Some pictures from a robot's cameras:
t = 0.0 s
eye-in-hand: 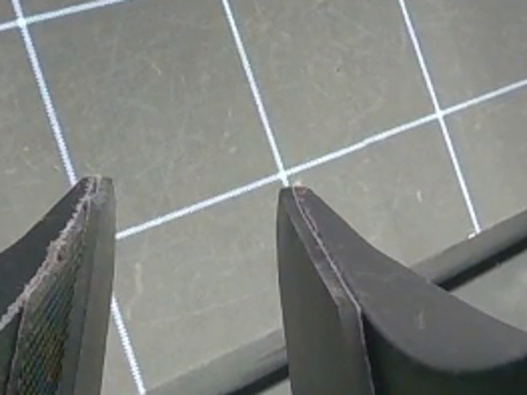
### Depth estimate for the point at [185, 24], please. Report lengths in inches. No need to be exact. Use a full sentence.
Relative to the camera, the point at [185, 24] sits at a depth of 15 inches.

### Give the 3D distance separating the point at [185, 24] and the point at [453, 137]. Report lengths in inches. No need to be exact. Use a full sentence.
The point at [185, 24] and the point at [453, 137] sit about 7 inches from each other.

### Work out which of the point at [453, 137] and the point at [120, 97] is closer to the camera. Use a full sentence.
Between the point at [453, 137] and the point at [120, 97], the one closer to the camera is the point at [120, 97].

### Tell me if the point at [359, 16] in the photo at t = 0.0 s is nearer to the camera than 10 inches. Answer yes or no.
No.

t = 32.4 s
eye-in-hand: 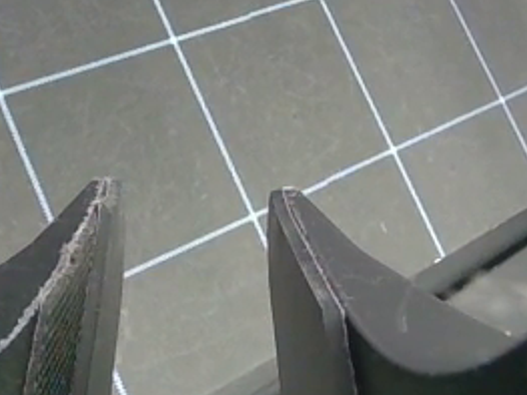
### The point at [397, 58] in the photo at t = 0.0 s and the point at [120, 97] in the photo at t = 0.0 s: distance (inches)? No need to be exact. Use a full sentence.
The straight-line distance between the point at [397, 58] in the photo at t = 0.0 s and the point at [120, 97] in the photo at t = 0.0 s is 6 inches.

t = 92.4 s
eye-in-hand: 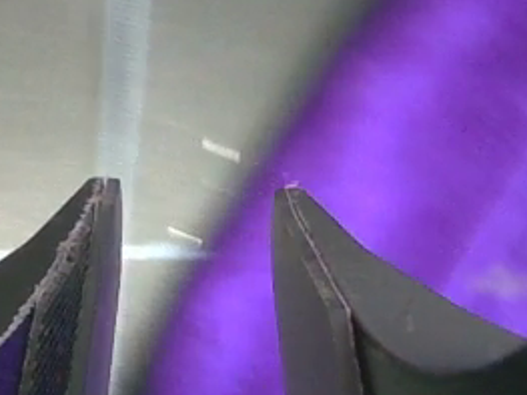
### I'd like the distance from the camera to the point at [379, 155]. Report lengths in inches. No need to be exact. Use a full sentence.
Seen from the camera, the point at [379, 155] lies at a depth of 11 inches.

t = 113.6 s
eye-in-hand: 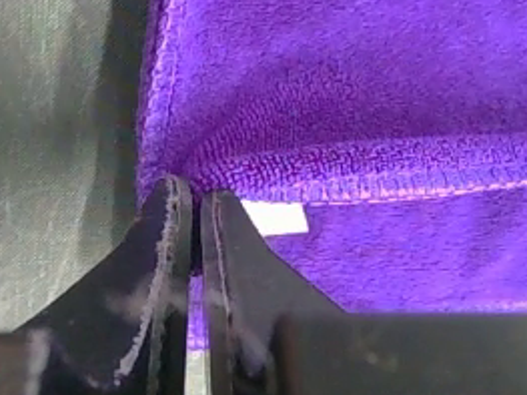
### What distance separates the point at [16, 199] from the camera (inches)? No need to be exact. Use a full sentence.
The distance from the camera to the point at [16, 199] is 6 inches.

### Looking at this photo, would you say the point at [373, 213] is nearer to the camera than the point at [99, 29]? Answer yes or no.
No.

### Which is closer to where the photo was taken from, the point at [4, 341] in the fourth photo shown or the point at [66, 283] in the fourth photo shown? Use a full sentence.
For the point at [4, 341] in the fourth photo shown versus the point at [66, 283] in the fourth photo shown, closer to the camera is the point at [4, 341] in the fourth photo shown.

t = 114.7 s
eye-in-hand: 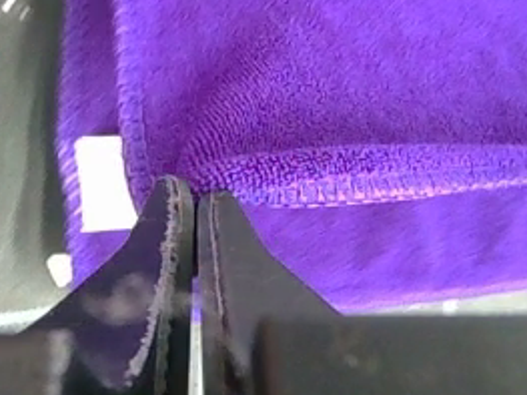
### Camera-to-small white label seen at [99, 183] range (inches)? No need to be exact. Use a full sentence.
The estimated depth of the small white label seen at [99, 183] from the camera is 8 inches.

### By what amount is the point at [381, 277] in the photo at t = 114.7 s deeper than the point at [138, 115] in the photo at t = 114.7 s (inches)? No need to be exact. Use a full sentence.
The distance from the camera to the point at [381, 277] in the photo at t = 114.7 s minus the distance to the point at [138, 115] in the photo at t = 114.7 s comes out to 3 inches.

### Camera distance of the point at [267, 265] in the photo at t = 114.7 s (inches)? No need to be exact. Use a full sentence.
The distance between the camera and the point at [267, 265] in the photo at t = 114.7 s comes out to 4 inches.

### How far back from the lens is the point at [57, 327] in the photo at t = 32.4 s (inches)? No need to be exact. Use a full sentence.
The point at [57, 327] in the photo at t = 32.4 s is at a depth of 3 inches.

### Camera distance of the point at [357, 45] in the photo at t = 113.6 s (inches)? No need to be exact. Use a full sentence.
The point at [357, 45] in the photo at t = 113.6 s is at a depth of 7 inches.

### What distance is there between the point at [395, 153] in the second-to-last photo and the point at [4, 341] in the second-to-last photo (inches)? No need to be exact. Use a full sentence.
Taking depth into account, the point at [395, 153] in the second-to-last photo and the point at [4, 341] in the second-to-last photo are 6 inches apart.

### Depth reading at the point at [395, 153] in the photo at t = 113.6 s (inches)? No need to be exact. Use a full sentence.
The point at [395, 153] in the photo at t = 113.6 s lies at roughly 7 inches from the camera.

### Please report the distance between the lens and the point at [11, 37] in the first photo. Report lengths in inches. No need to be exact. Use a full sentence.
The depth of the point at [11, 37] in the first photo is 14 inches.

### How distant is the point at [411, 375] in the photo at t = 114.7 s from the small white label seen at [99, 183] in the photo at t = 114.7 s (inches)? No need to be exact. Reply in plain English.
Straight-line distance, the small white label seen at [99, 183] in the photo at t = 114.7 s to the point at [411, 375] in the photo at t = 114.7 s: 7 inches.

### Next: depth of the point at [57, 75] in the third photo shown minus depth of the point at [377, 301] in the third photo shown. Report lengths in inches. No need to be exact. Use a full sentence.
The point at [57, 75] in the third photo shown is more remote from the camera than the point at [377, 301] in the third photo shown by 6 inches.

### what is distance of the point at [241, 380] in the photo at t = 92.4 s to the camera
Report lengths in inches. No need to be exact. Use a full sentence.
The camera sees the point at [241, 380] in the photo at t = 92.4 s at a depth of 11 inches.

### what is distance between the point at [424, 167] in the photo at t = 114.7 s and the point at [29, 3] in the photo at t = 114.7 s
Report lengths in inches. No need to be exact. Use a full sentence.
Between the point at [424, 167] in the photo at t = 114.7 s and the point at [29, 3] in the photo at t = 114.7 s, the distance is 4 inches.

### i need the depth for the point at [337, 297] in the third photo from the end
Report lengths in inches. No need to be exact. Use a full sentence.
Looking through the camera, the point at [337, 297] in the third photo from the end is about 4 inches away.

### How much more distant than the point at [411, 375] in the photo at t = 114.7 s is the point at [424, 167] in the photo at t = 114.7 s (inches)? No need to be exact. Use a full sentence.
Behind the point at [411, 375] in the photo at t = 114.7 s, at a greater camera distance, sits the point at [424, 167] in the photo at t = 114.7 s, by 7 inches.

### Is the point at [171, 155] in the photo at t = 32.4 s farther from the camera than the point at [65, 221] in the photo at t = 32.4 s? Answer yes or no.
Yes.

